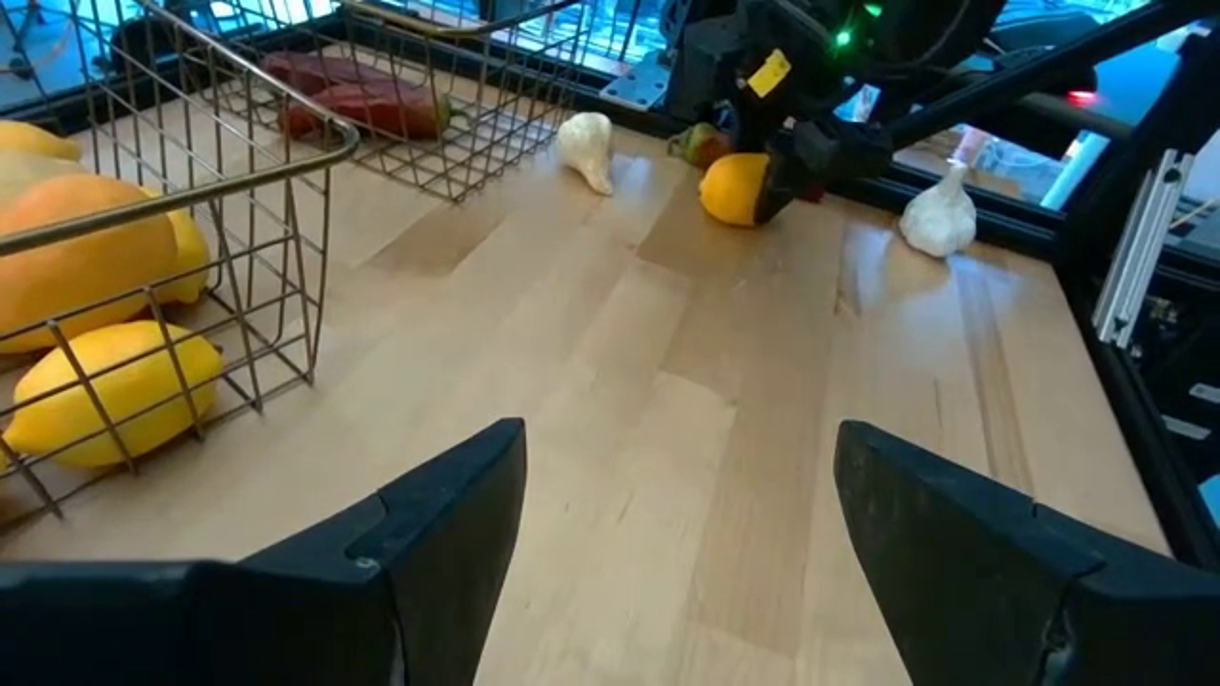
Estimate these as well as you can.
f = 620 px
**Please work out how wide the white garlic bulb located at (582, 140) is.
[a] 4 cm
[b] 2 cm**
[a]

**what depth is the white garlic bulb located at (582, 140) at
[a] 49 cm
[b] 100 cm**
[a]

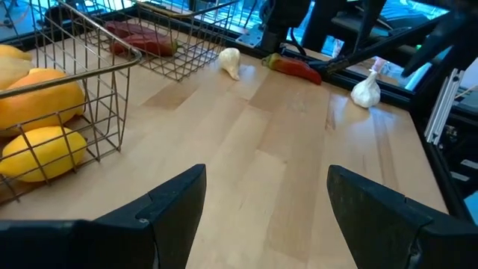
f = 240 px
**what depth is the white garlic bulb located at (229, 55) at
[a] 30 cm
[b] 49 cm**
[b]

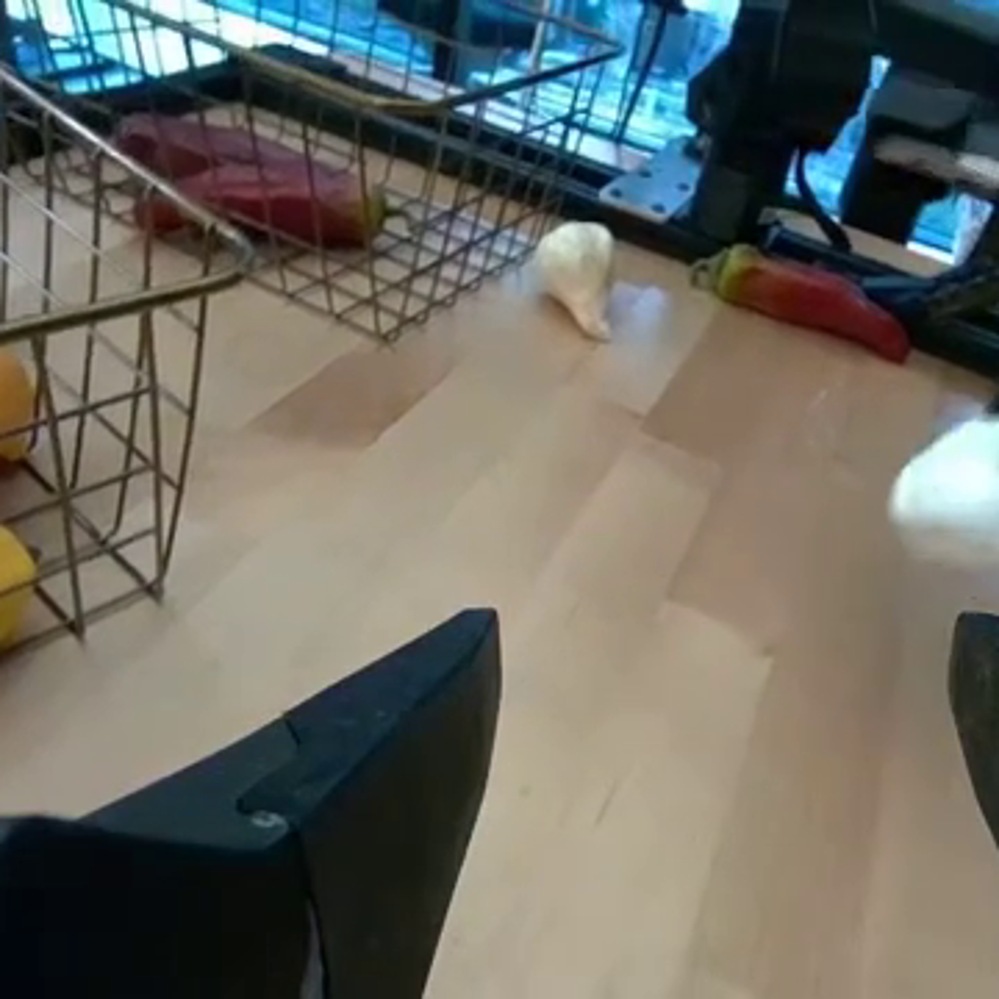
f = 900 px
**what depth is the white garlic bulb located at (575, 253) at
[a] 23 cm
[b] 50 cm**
[b]

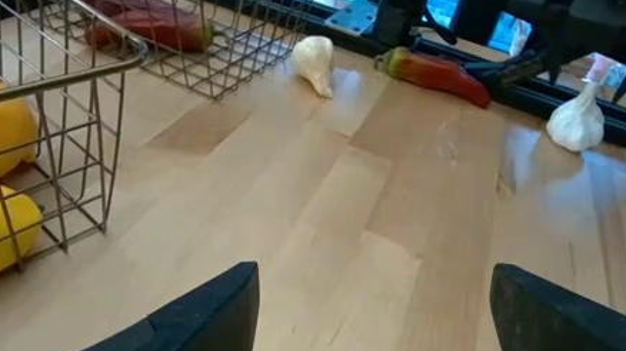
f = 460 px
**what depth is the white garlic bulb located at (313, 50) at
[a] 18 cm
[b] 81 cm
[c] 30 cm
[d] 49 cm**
[d]

